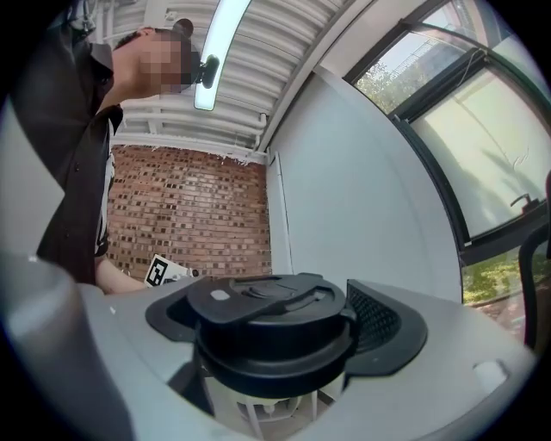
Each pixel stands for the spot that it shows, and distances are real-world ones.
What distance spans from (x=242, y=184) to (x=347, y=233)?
51.03 inches

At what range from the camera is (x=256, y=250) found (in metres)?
1.319

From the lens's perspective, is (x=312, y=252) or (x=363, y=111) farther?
(x=312, y=252)

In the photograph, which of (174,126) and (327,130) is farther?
(174,126)

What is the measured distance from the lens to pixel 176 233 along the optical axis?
1020 millimetres

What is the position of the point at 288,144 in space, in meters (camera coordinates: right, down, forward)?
(0.116, -0.768, 1.224)

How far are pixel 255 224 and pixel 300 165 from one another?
77.2 cm

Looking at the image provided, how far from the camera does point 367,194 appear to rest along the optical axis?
1.664 feet

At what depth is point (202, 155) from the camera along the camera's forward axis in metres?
1.405

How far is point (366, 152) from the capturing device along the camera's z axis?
505 mm

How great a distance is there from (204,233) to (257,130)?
1366mm

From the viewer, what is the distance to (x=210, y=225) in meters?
1.194

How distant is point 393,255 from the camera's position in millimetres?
381

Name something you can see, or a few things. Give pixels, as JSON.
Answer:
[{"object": "lid", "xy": [270, 332]}]

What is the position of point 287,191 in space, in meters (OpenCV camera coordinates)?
(0.089, -0.254, 1.178)

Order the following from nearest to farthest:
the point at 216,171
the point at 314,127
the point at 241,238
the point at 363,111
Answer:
the point at 363,111 < the point at 314,127 < the point at 241,238 < the point at 216,171

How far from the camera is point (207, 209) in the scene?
1227 millimetres

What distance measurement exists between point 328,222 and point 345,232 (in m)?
0.127
